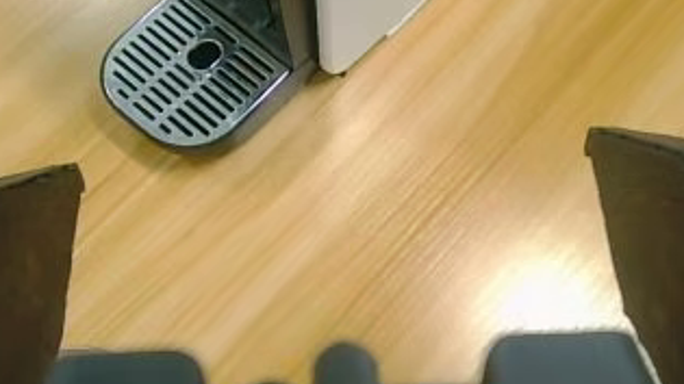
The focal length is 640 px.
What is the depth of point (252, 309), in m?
0.319
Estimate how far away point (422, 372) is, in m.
0.309
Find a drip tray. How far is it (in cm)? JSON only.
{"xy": [187, 74], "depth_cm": 33.5}
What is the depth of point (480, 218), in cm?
33.5
